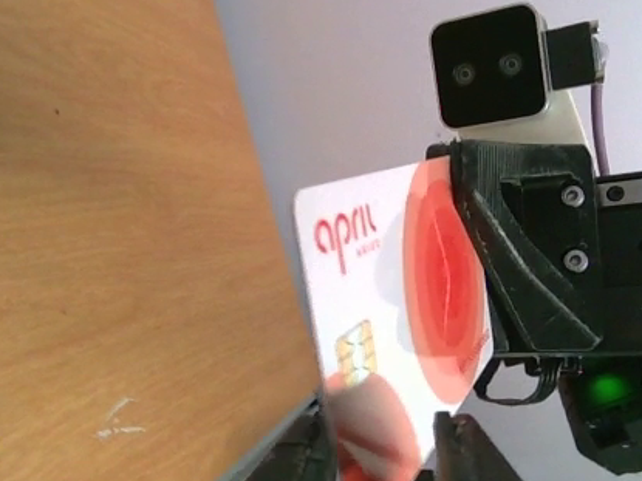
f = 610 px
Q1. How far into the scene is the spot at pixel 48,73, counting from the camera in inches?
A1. The depth is 16.9 inches.

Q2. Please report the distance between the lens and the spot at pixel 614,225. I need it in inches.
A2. Approximately 7.7 inches.

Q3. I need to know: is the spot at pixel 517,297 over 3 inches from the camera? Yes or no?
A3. yes

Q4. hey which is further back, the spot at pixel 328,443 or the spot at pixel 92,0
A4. I think the spot at pixel 92,0.

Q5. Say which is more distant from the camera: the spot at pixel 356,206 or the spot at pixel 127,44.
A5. The spot at pixel 127,44 is farther.

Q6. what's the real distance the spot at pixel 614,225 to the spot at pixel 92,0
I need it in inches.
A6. Roughly 18.1 inches in a straight line.

